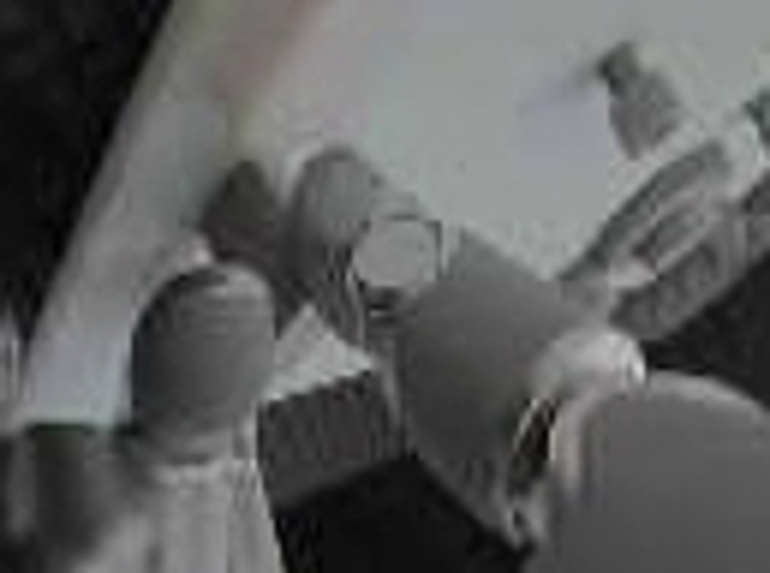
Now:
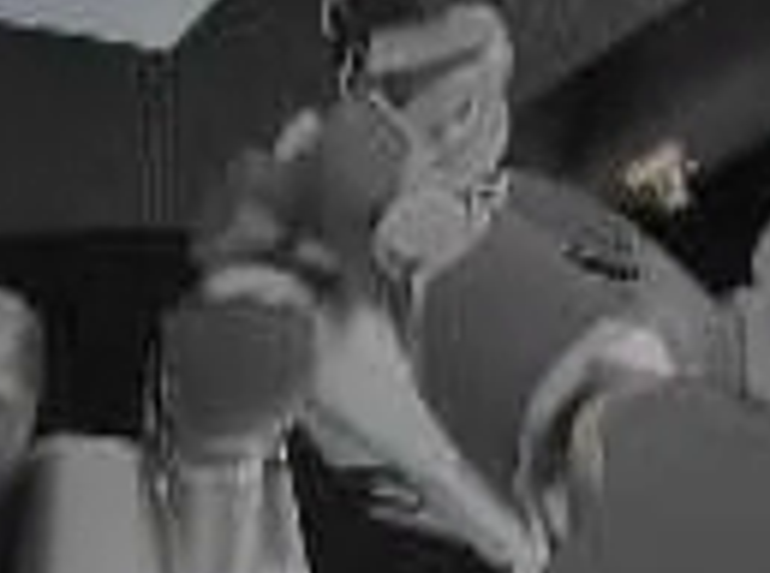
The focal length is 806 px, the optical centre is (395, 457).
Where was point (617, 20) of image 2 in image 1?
out of view
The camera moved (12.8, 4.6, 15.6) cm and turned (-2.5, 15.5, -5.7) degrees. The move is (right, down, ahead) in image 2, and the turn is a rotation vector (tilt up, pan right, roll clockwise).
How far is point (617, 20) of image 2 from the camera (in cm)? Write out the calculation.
In image 1: out of view, so can't triangulate
Depth ≈ 58.7 cm
